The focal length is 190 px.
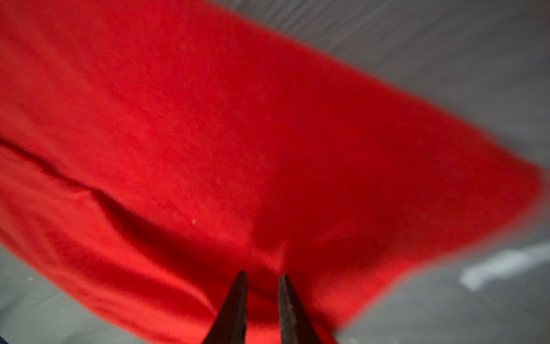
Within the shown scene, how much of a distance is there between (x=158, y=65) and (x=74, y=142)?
73mm

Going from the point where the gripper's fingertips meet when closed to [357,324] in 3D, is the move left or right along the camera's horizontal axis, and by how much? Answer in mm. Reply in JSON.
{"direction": "right", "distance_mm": 53}

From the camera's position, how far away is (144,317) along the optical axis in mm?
147

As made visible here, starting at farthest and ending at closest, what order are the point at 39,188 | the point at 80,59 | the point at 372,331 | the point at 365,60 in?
1. the point at 39,188
2. the point at 372,331
3. the point at 80,59
4. the point at 365,60

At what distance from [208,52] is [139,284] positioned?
0.153m

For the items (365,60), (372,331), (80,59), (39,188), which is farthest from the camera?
(39,188)

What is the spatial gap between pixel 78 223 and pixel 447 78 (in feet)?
0.681

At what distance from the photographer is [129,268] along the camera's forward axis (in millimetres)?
140

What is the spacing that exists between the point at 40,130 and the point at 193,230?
4.05 inches

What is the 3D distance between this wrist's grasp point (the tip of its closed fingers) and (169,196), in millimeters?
64

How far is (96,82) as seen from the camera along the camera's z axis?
8.7 cm

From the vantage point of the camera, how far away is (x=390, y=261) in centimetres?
9.0

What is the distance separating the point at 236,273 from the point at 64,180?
0.121 m

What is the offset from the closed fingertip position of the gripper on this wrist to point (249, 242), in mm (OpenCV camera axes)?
(-7, -15, 11)

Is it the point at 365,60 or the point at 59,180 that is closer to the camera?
the point at 365,60

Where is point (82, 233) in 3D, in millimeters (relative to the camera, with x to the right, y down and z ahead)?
(-130, 40, 137)

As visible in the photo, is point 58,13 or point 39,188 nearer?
point 58,13

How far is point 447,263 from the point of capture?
0.082 meters

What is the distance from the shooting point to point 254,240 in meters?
0.105

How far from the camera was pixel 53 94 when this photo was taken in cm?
9.6

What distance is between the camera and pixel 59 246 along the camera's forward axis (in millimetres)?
152

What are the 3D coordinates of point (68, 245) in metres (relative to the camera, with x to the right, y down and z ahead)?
(-0.154, 0.053, 0.151)

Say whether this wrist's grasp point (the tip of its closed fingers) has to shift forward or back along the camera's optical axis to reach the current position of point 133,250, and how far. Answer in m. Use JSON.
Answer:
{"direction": "forward", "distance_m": 0.029}

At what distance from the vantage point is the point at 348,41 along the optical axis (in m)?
0.063

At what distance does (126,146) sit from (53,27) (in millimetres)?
52

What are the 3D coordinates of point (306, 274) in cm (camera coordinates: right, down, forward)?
(2.2, 5.0, 10.1)

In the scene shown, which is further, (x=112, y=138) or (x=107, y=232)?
(x=107, y=232)
